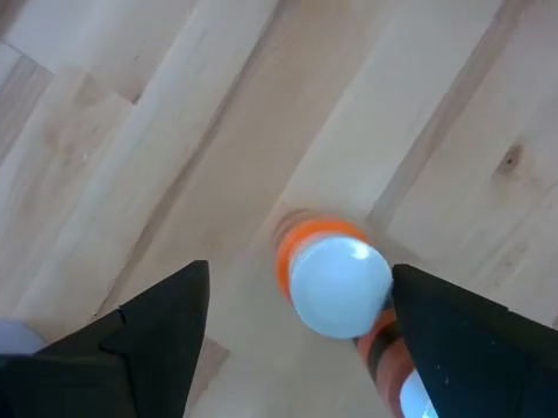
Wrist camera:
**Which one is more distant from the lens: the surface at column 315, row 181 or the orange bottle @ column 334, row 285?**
surface at column 315, row 181

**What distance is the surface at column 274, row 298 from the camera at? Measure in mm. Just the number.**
197

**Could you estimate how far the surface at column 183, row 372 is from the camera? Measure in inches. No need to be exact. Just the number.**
3

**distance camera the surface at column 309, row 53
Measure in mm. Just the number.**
191

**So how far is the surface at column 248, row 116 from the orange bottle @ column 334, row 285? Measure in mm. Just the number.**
119

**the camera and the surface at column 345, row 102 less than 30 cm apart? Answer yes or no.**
yes

